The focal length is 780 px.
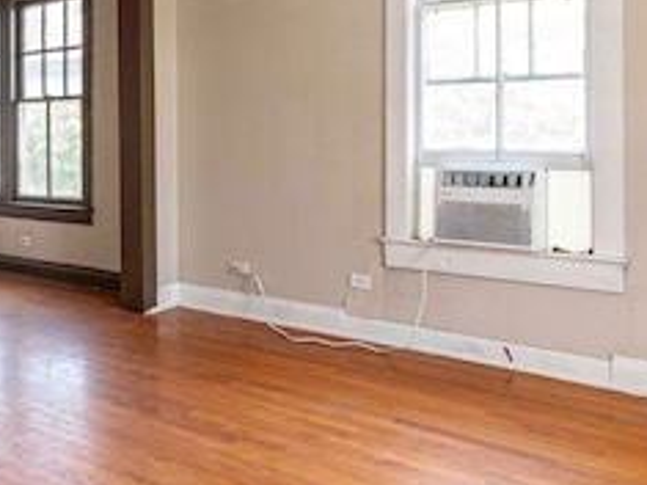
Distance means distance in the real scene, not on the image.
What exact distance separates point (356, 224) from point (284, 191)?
544mm

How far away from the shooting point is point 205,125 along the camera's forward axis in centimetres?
521

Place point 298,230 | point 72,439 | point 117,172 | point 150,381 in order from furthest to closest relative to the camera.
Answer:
1. point 117,172
2. point 298,230
3. point 150,381
4. point 72,439

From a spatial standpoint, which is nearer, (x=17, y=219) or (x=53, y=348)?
(x=53, y=348)

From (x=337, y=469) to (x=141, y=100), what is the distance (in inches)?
116

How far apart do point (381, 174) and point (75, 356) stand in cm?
198

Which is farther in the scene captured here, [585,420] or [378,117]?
[378,117]

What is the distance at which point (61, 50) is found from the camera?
237 inches

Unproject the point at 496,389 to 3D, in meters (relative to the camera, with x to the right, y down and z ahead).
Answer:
(0.79, 0.66, 3.98)

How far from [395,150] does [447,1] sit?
0.86m

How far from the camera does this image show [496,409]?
373 centimetres

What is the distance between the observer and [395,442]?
333 centimetres

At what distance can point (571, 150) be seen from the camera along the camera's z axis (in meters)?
4.00

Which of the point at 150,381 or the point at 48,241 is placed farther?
the point at 48,241

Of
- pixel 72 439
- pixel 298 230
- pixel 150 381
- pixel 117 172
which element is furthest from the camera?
pixel 117 172

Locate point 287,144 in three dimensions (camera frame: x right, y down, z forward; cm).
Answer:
(-24, -62, 486)

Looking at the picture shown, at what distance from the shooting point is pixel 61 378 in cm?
391

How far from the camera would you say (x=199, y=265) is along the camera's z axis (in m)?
5.39

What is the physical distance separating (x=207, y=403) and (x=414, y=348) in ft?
4.43

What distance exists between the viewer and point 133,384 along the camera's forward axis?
3.87m

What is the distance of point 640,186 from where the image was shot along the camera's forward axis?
3.81m

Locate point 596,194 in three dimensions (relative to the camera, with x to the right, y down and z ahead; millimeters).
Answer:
(1264, -255, 3904)

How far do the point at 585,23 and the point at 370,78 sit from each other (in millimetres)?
1172
